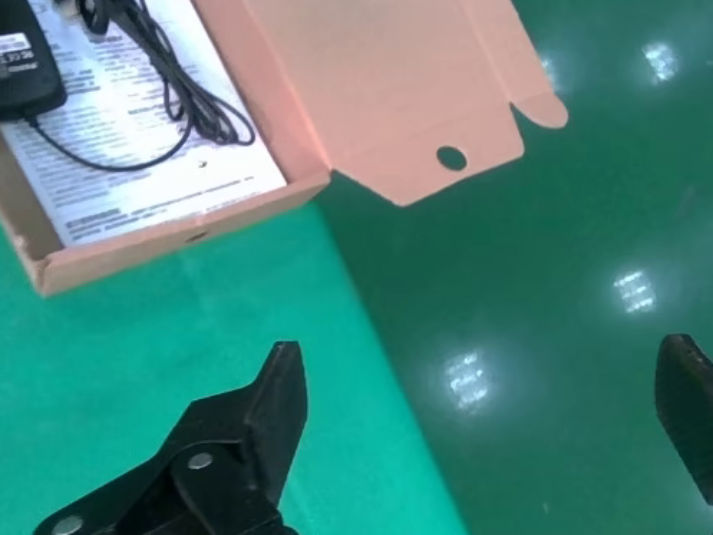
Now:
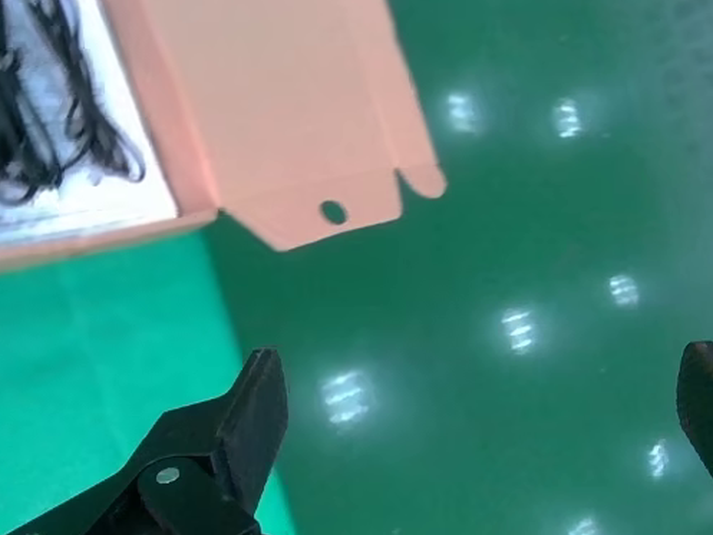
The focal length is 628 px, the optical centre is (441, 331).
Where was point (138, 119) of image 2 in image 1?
[233, 87]
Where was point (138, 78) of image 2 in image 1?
[232, 49]
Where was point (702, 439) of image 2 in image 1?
on the gripper
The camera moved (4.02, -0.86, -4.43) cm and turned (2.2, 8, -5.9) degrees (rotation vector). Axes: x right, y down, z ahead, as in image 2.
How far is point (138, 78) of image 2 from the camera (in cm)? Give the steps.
Match in image 1: (232, 49)
Lens distortion: small
Corrected for the turn = (232, 49) rotated by (-2.2, -8, 5.9) degrees = (165, 38)
Shift in y = 38 − 78 = -40 px
Pixels from centre = 38 − 331 = -293 px
Depth = (focal length × move down − pixels from centre × move ahead) ÷ shift = (628 × (-0.86) − (-293) × (-4.43)) ÷ (-40) = (-540.08 − 1297.99) ÷ (-40) = -1838.07 ÷ (-40) = 46.0 cm
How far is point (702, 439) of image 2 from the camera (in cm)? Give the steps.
Match in image 1: it moves with the camera, so can't triangulate
Depth by eye ≈ 13.8 cm
